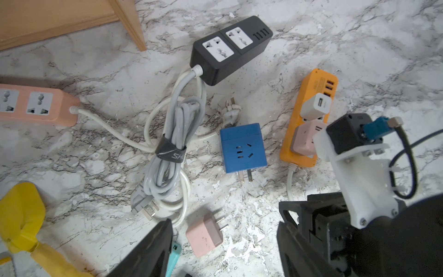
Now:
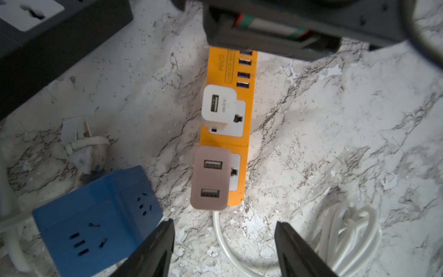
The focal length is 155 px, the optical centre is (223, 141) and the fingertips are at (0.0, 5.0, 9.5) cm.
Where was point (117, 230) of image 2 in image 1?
[258, 151]
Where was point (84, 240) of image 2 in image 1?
[242, 151]
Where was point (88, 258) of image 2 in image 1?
[242, 160]
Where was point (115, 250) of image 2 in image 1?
[256, 160]
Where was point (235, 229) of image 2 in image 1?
[298, 190]
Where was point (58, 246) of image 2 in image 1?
[229, 150]
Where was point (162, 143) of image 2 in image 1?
[264, 122]
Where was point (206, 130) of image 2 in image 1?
[300, 119]
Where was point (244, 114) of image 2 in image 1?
[323, 118]
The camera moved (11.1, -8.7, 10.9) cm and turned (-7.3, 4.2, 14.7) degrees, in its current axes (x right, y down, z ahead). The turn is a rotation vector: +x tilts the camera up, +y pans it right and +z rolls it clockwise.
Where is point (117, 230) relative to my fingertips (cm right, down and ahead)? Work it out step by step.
Match in image 1: (258, 151)
Lens distortion: small
Corrected for the turn = (258, 151) rotated by (7.3, -4.2, -14.7) degrees = (245, 124)
Parallax in x = 245 - 117 = 128 px
Pixels from centre = 245 - 223 = 22 px
Depth = (focal length * move right - pixels from centre * move ahead) / parallax = (155 * 11.1 - 22 * 10.9) / 128 = (1720.5 - 239.8) / 128 = 1480.7 / 128 = 11.6 cm
Right of the camera: about -7.9 cm
Down from the camera: about 6.2 cm
Offset = (right, down, depth) - fingertips = (-7.9, 6.2, 11.6) - (0.0, 5.0, 9.5) = (-7.9, 1.2, 2.1) cm
If I closed now, would that point be between the fingertips? no
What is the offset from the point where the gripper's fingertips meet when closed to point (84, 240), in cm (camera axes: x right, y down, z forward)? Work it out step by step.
Match in image 1: (242, 151)
Lens distortion: small
Corrected for the turn = (242, 151) rotated by (7.3, -4.2, -14.7) degrees = (230, 128)
Parallax in x = 230 - 84 = 146 px
Pixels from centre = 230 - 223 = 7 px
Depth = (focal length * move right - pixels from centre * move ahead) / parallax = (155 * 11.1 - 7 * 10.9) / 146 = (1720.5 - 76.3) / 146 = 1644.2 / 146 = 11.3 cm
Right of the camera: about -10.2 cm
Down from the camera: about 6.8 cm
Offset = (right, down, depth) - fingertips = (-10.2, 6.8, 11.3) - (0.0, 5.0, 9.5) = (-10.2, 1.8, 1.8) cm
If I closed now, would that point be between the fingertips? no
